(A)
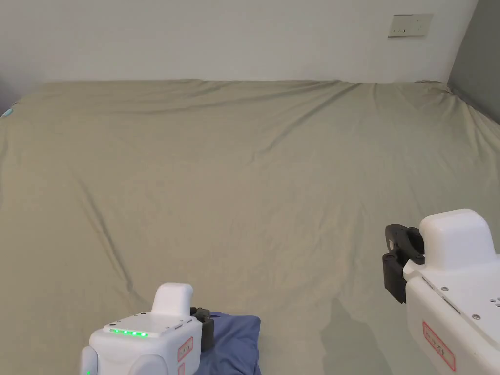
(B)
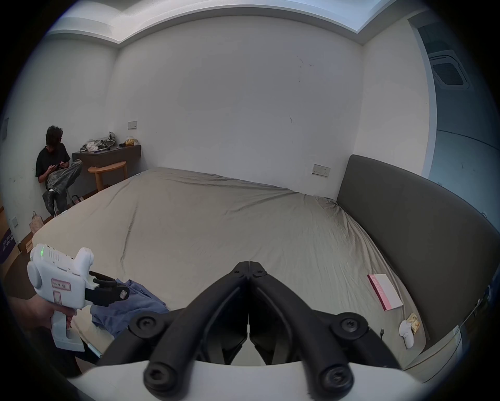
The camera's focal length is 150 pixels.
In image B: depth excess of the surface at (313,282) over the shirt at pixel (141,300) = 19.9 cm
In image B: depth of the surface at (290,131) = 120.1 cm
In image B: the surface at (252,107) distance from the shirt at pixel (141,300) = 144.6 cm
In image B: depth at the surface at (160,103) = 117.1 cm
